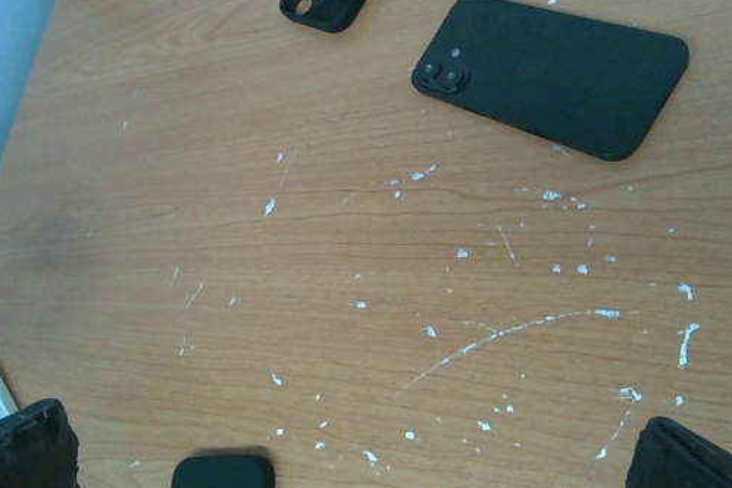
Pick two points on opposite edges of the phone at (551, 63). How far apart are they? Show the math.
Real size ≈ 7.3 cm
Opposite edges: (527, 131), (569, 14)
Size in the image = √((569 - 527)² + (131 - 14)²) = 124 px
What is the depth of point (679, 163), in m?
0.275
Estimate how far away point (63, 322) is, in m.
0.493
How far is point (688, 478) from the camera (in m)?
0.079
